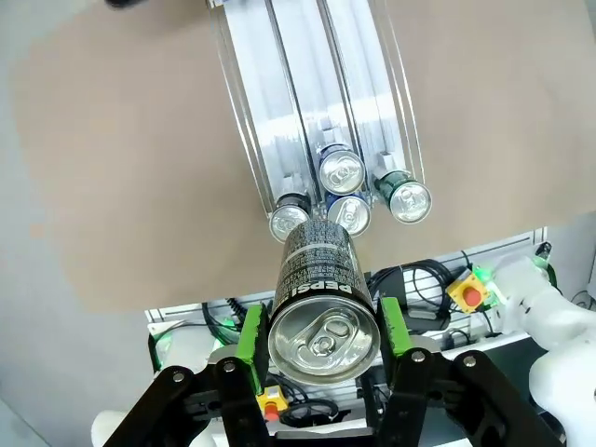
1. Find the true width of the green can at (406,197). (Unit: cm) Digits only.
5.1
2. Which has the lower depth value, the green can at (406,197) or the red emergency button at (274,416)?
green can
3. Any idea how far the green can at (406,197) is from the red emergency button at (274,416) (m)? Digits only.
0.685
